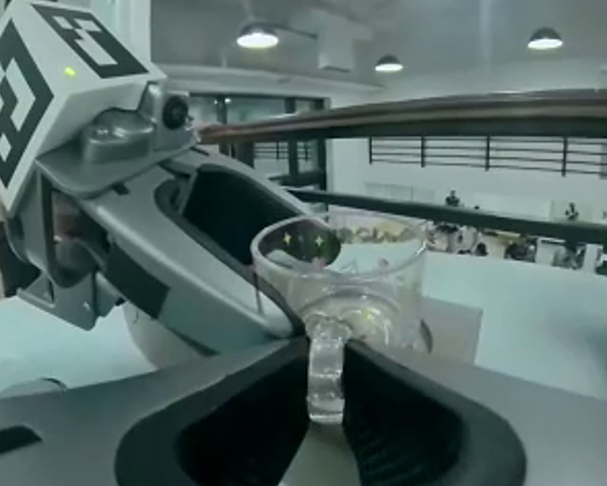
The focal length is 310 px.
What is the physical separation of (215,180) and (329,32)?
15.222 ft

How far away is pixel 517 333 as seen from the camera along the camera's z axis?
0.230 m

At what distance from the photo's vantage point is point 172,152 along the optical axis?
15.1 centimetres

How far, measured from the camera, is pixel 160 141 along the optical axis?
0.142m

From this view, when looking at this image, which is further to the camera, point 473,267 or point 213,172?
point 473,267

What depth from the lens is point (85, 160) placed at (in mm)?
109

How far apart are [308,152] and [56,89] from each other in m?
6.640

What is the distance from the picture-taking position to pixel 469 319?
16.0 centimetres

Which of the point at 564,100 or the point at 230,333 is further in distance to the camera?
the point at 564,100

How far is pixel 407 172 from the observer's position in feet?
19.437

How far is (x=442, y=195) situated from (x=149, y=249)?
631.8cm

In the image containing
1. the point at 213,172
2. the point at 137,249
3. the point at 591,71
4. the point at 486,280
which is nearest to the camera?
the point at 137,249

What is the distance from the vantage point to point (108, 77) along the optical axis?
0.105 meters

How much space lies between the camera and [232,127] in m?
1.082

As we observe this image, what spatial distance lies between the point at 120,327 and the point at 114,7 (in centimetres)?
170.1

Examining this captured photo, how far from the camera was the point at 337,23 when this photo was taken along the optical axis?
3.742 metres

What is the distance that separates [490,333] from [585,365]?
80 millimetres

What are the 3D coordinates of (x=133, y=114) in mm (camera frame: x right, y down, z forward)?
(-80, -57, 129)

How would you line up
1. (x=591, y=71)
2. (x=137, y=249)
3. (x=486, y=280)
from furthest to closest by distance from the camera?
(x=591, y=71) → (x=486, y=280) → (x=137, y=249)

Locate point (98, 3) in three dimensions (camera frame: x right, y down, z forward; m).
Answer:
(-1.137, -1.221, 1.222)

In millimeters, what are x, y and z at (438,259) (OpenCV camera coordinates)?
(177, 25, 392)

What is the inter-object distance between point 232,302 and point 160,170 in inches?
2.92

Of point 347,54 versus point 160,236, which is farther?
point 347,54
